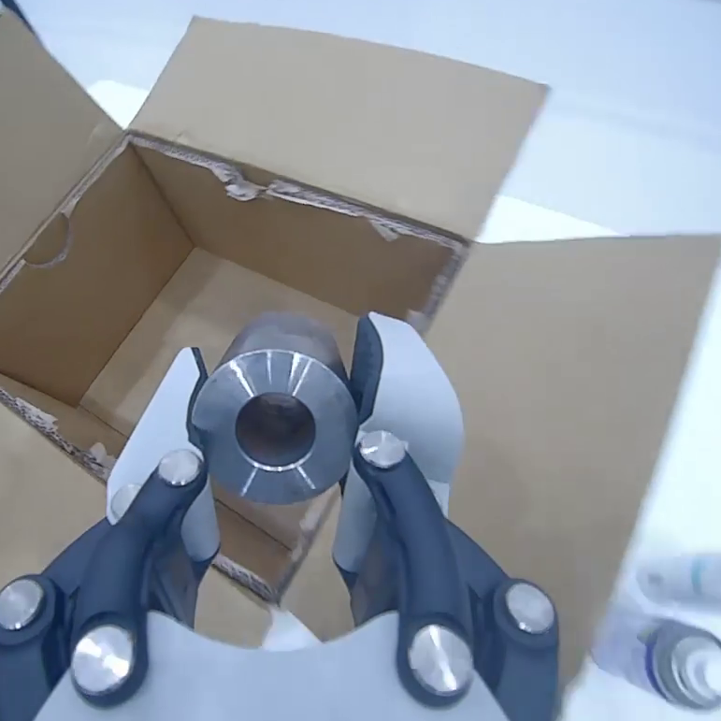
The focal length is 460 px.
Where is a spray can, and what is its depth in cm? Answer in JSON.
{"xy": [682, 664], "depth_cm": 21.8}
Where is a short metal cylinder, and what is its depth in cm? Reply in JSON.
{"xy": [273, 427], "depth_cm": 10.4}
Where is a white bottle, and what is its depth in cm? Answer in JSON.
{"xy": [716, 579], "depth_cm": 24.3}
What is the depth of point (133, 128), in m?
0.38
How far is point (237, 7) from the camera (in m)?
1.84
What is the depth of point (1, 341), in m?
0.35
